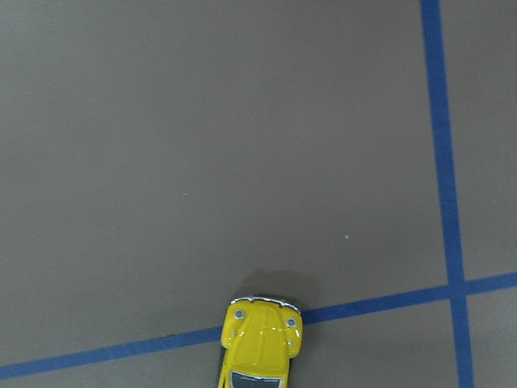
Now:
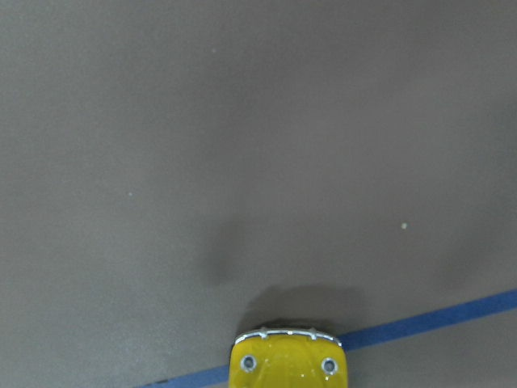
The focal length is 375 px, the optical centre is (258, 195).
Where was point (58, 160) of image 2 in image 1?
[145, 167]
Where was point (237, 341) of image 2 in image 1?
[232, 302]
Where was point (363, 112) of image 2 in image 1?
[326, 164]
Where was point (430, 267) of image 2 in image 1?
[361, 268]
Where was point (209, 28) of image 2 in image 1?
[249, 108]
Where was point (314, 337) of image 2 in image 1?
[283, 304]
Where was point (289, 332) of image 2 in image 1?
[267, 299]
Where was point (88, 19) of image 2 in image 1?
[185, 94]
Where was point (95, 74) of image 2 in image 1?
[181, 122]
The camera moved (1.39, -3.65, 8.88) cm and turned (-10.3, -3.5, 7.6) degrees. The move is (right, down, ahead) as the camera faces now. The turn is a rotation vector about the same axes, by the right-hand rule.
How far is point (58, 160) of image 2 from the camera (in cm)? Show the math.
In image 1: (145, 167)
Lens distortion: small
Corrected for the turn = (145, 167) rotated by (10.3, 3.5, -7.6) degrees = (160, 113)
Parallax in x = 160 - 58 = 102 px
Pixels from centre = 160 - 258 = -98 px
Depth = (focal length * move right - pixels from centre * move ahead) / parallax = (375 * 1.39 - (-98) * 8.88) / 102 = (521.25 - (-870.24)) / 102 = 1391.49 / 102 = 13.6 cm
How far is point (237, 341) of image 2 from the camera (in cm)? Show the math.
In image 1: (232, 302)
Lens distortion: small
Corrected for the turn = (232, 302) rotated by (10.3, 3.5, -7.6) degrees = (265, 233)
Parallax in y = 233 - 341 = -108 px
Pixels from centre = 233 - 195 = 38 px
Depth = (focal length * move down - pixels from centre * move ahead) / parallax = (375 * (-3.65) - 38 * 8.88) / (-108) = (-1368.75 - 337.44) / (-108) = -1706.19 / (-108) = 15.8 cm
